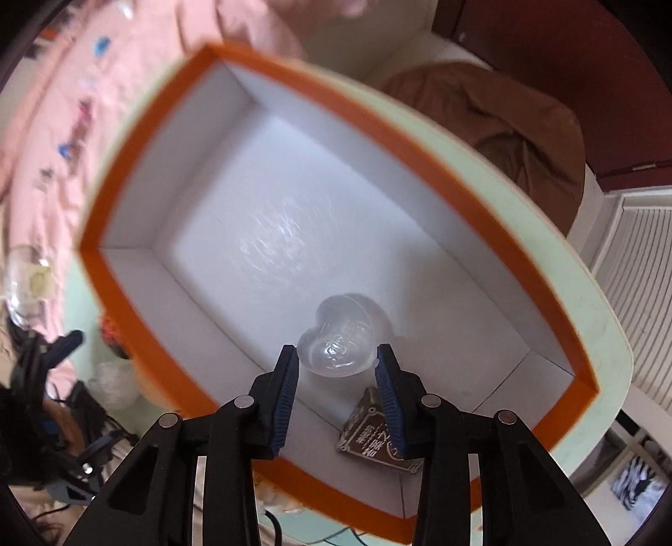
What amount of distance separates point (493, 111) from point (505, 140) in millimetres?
66

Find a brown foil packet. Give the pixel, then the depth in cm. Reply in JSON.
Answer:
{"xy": [370, 433], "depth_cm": 12.4}

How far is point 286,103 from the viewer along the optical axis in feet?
0.329

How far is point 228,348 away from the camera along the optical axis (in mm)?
145

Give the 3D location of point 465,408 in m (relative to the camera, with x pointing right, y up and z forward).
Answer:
(0.086, -0.082, 0.143)

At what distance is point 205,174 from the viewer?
141 mm

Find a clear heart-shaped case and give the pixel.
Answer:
[340, 340]

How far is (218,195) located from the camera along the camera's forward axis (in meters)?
0.142

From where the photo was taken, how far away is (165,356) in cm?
9.7

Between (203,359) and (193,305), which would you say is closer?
(203,359)

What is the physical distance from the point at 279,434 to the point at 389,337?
0.087 meters

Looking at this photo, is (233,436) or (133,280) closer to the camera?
(233,436)

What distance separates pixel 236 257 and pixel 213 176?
5.6 centimetres

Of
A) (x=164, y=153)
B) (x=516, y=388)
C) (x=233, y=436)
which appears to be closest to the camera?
(x=233, y=436)

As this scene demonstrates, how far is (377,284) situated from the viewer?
14.0cm

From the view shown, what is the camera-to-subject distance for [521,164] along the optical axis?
1.195ft

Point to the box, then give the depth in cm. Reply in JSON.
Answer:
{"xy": [139, 294], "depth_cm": 11.0}

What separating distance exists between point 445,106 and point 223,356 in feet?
1.742

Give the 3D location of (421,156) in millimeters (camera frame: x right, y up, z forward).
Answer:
(29, 44, 77)

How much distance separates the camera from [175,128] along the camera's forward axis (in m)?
0.096
